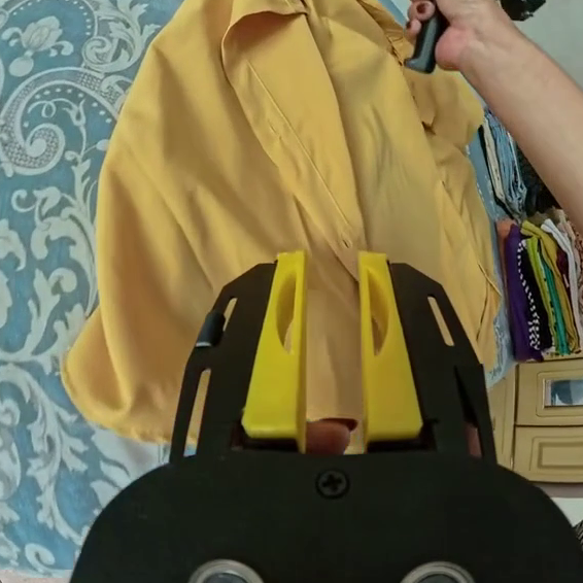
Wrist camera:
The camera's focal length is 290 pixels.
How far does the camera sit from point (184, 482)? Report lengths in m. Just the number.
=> 0.052
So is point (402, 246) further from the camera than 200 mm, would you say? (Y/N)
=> Y
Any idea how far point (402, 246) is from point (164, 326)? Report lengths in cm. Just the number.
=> 29.2
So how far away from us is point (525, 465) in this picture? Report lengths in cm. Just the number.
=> 120.3
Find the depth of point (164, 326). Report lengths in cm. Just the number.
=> 16.8
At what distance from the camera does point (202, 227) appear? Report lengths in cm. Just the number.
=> 19.7
